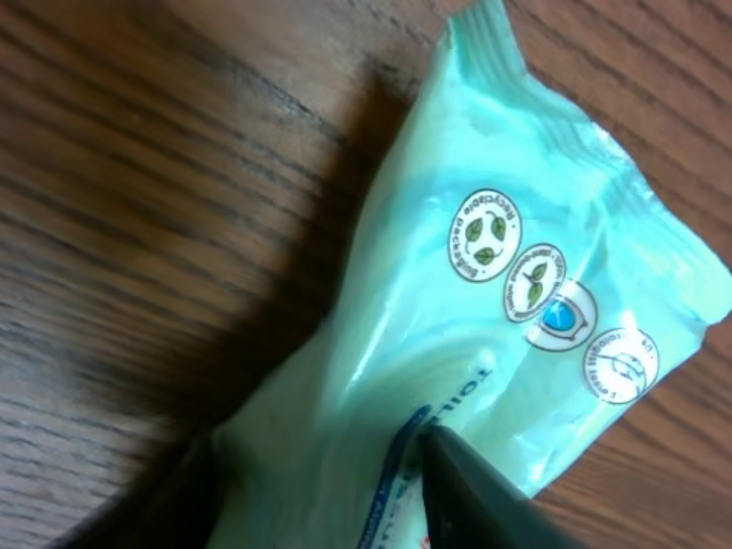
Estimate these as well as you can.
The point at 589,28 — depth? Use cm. The distance from the camera to the point at 589,28 is 11.0cm.
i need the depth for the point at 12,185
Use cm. The estimated depth of the point at 12,185 from the camera is 7.8cm.
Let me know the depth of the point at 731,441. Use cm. The point at 731,441 is at a depth of 17.6cm.
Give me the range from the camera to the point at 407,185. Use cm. The z-distance from the camera to the point at 407,185 is 8.5cm.
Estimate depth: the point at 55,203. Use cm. Along the camera's viewing axis, the point at 55,203 is 8.1cm out.
